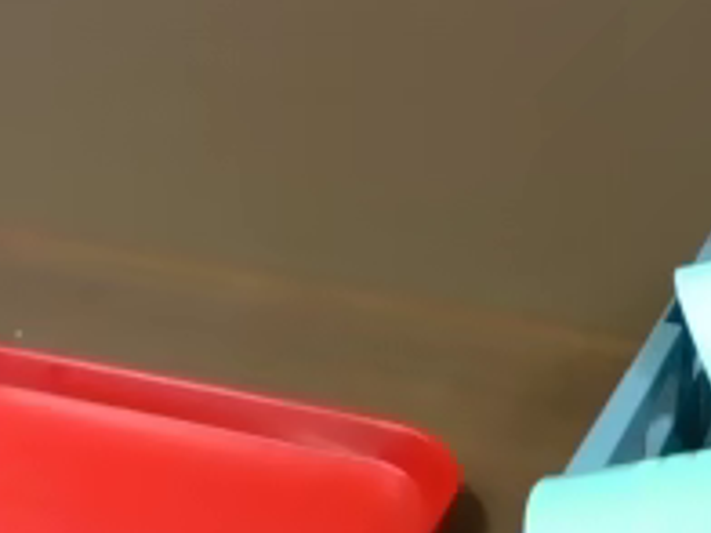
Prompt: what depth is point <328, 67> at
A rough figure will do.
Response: 0.66 meters

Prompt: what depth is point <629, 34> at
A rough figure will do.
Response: 0.58 meters

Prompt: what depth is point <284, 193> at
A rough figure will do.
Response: 0.70 meters

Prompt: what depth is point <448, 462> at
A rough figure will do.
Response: 0.48 meters

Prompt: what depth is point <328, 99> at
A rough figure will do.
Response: 0.67 meters

